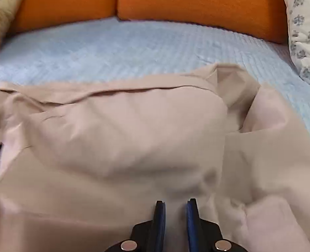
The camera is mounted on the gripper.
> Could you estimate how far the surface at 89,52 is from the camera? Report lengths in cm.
45.0 cm
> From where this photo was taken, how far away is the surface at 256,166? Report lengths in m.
0.138 m
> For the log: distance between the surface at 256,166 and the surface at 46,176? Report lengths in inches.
5.8 in
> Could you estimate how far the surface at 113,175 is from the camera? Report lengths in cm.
11.8 cm
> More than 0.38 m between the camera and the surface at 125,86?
nope
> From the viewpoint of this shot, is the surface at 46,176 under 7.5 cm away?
nope
